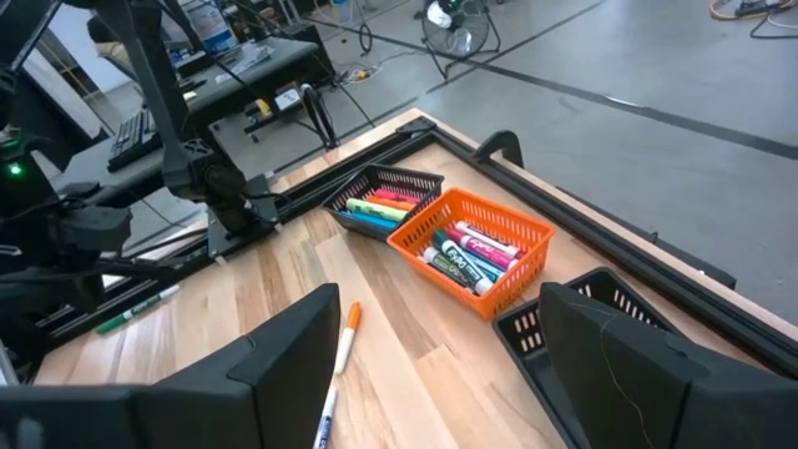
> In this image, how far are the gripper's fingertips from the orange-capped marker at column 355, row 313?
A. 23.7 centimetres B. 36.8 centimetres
B. 36.8 centimetres
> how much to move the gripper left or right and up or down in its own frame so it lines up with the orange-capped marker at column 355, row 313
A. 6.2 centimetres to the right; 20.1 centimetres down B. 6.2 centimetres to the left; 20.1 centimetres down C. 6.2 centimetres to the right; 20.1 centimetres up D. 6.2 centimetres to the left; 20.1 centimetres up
B. 6.2 centimetres to the left; 20.1 centimetres down
